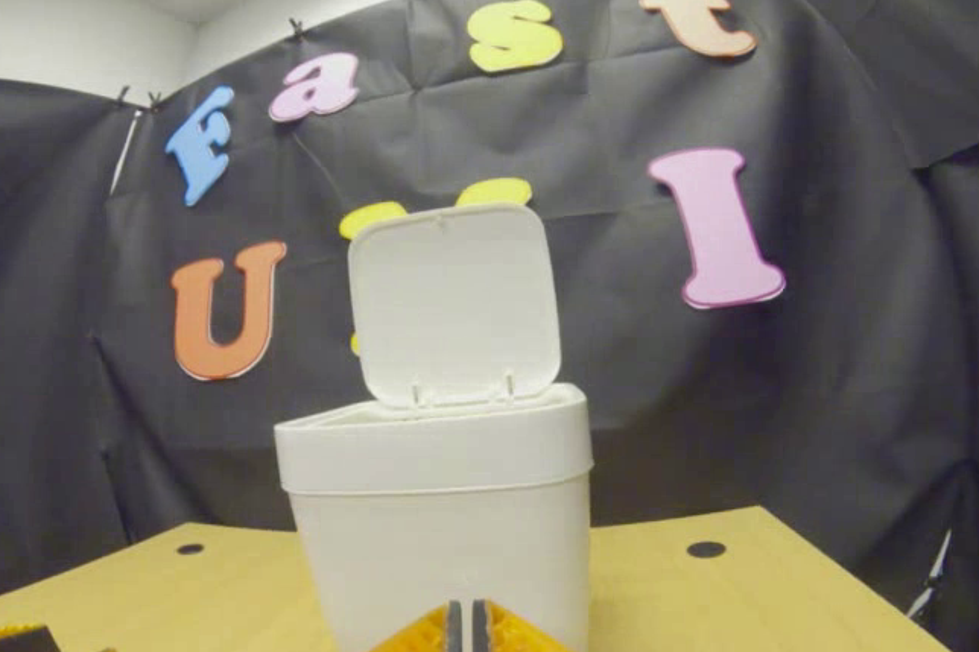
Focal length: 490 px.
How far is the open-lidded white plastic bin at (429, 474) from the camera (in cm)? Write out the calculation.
Actual size: about 18.3 cm
Edge pixels: (275, 435), (587, 427)
Size in the image = sqrt((587 - 275)^2 + (435 - 427)^2) = 312 px
Distance from the camera = focal length * actual size / size in the image = 490 * 18.3 / 312 = 28.7 cm
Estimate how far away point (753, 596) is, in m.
0.43
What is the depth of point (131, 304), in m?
0.95
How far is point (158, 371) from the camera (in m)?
0.93
